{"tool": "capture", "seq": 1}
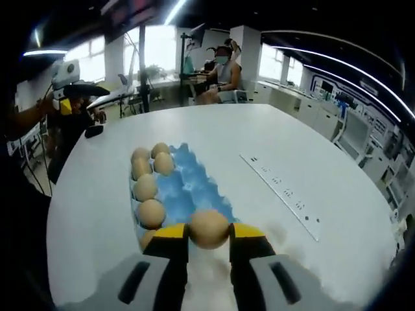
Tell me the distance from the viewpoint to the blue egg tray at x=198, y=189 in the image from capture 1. Roughly 23.4 cm
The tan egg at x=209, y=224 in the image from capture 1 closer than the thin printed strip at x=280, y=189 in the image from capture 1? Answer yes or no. Yes
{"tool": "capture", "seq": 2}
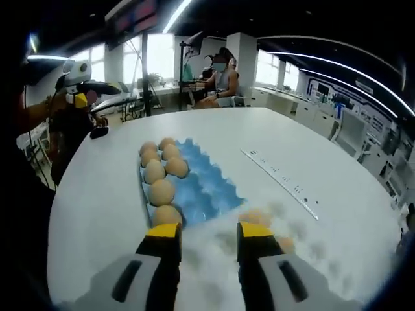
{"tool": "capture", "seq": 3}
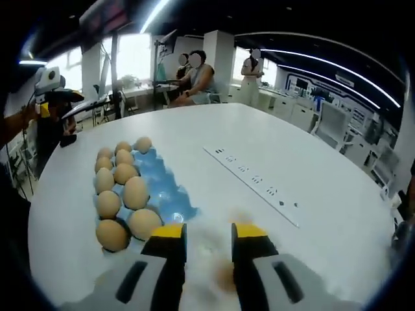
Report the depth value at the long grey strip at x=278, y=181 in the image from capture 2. Roughly 28.5 cm
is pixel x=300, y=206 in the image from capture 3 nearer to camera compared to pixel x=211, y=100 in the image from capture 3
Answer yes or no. Yes
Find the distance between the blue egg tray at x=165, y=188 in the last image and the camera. Roughly 21.0 cm
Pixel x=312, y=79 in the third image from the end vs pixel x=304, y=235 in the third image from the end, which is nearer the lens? Pixel x=304, y=235 in the third image from the end
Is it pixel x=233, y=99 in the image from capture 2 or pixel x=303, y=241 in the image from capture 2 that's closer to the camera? Pixel x=303, y=241 in the image from capture 2
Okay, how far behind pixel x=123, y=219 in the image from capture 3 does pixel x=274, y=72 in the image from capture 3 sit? Roughly 523.7 cm
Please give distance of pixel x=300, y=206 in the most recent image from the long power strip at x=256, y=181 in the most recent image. Roughly 11.0 cm
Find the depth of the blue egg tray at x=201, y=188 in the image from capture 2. Roughly 22.1 cm
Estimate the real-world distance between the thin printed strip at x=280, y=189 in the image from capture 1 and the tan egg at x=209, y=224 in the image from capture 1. Roughly 23.7 cm
